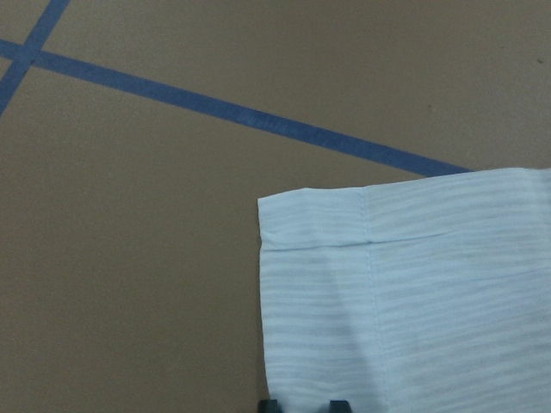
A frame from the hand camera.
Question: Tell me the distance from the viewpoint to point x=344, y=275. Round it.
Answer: 7 inches

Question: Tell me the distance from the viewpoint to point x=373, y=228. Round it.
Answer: 7 inches

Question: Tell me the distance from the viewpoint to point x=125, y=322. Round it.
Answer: 7 inches

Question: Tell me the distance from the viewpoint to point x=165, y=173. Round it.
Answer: 7 inches

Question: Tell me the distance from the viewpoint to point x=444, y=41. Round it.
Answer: 9 inches

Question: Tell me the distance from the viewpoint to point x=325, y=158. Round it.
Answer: 8 inches

